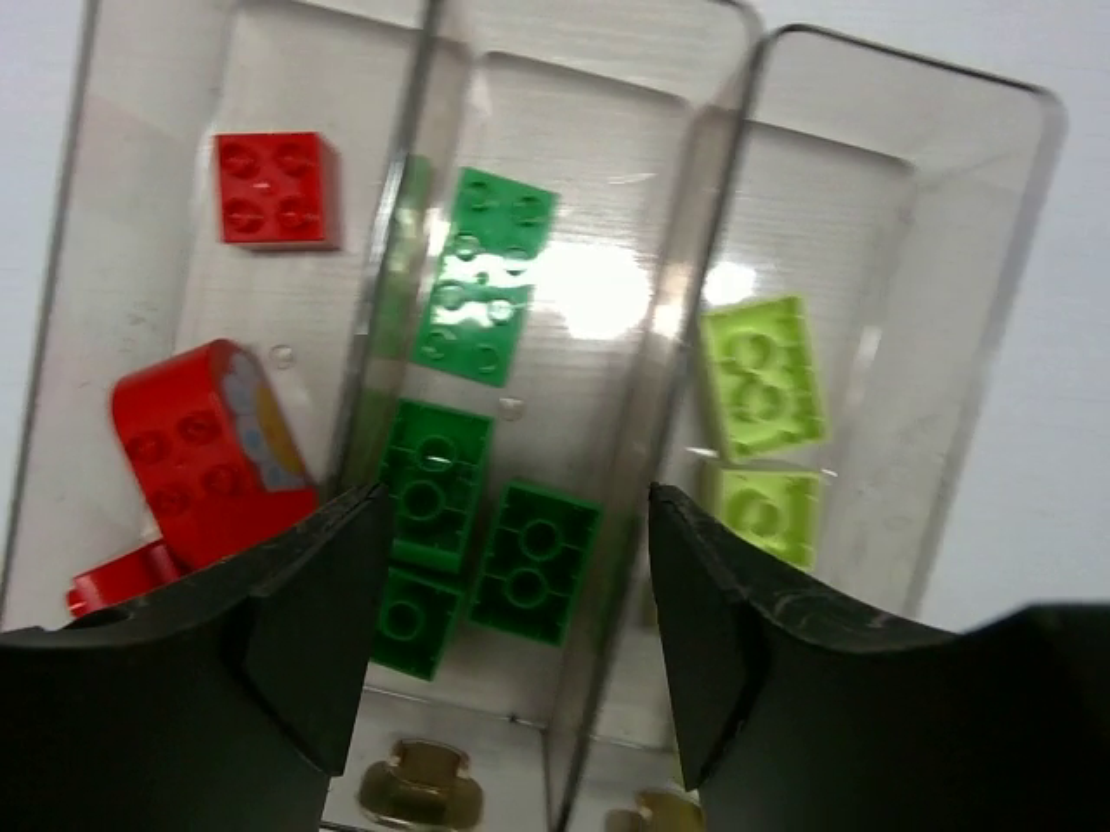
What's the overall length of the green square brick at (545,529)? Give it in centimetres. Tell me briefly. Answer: 4.8 cm end to end.
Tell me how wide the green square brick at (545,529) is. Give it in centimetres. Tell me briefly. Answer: Around 3.1 cm, I'd say.
